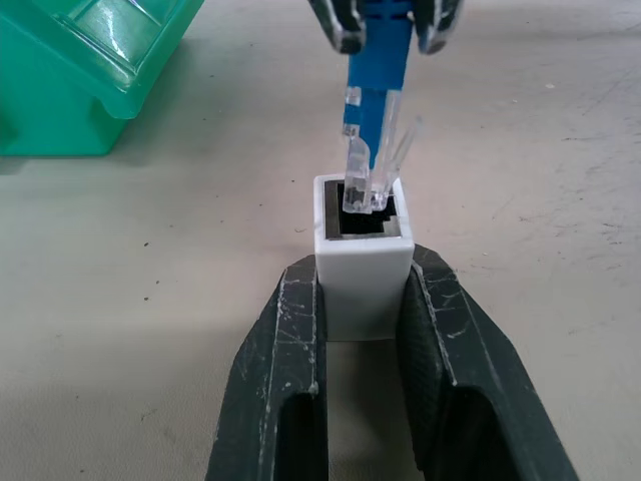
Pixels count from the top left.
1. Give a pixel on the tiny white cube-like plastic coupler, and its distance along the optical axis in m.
column 363, row 269, 0.07 meters
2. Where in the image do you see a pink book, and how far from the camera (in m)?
I can't see the pink book here.
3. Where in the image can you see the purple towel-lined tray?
I can't find the purple towel-lined tray in this picture.
